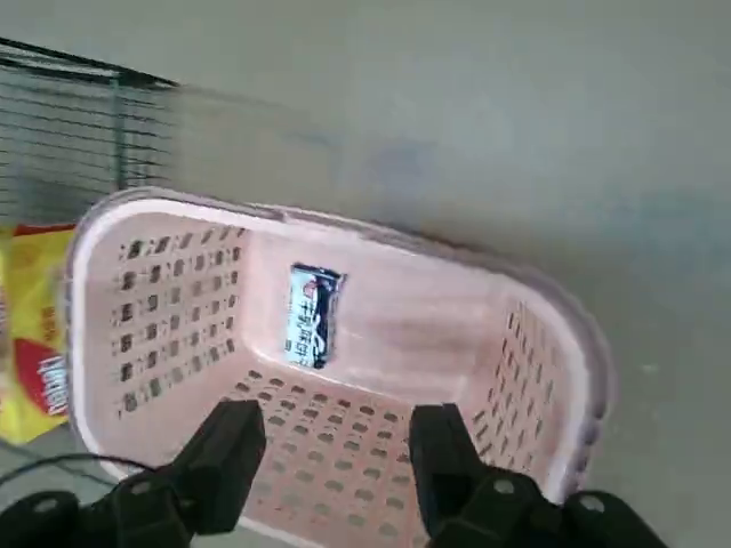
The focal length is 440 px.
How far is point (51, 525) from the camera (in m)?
0.08
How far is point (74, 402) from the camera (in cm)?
27.3
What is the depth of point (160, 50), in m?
0.39
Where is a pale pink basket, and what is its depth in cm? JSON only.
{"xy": [434, 331], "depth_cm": 38.5}
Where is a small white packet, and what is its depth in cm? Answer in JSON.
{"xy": [311, 317], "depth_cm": 38.4}
